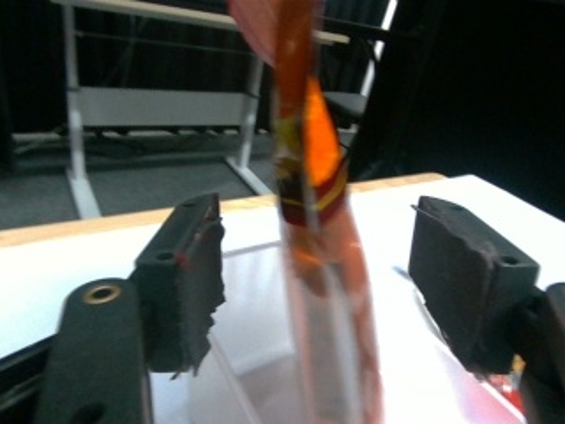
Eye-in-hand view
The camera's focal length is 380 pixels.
Question: If I drew a straight line from point (85, 151) to point (255, 331), how long would it be? (Unit: centimeters) Roughly is fine.
Answer: 189

Question: Am I right that point (85, 151) is closer to the camera than point (516, 87), or not? Yes or no?
Answer: no

Question: Does point (255, 331) appear deeper in the image than point (429, 188)? Yes or no?
Answer: no

Question: Is the camera more than 400 centimeters away from point (170, 83)? Yes or no?
Answer: no

Question: Which one's further back, point (438, 172) or point (414, 394)?
Answer: point (438, 172)

